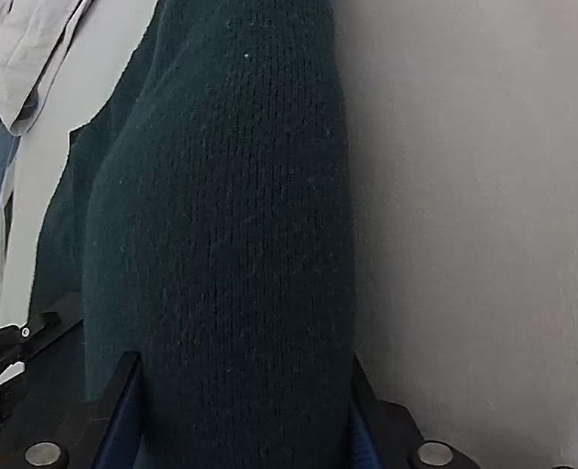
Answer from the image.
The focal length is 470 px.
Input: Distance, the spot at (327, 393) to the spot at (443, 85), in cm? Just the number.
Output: 8.1
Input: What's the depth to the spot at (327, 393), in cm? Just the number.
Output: 9.9
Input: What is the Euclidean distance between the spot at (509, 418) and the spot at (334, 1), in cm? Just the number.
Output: 14.0
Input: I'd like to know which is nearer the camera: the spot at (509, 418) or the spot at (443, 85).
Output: spot at (509, 418)
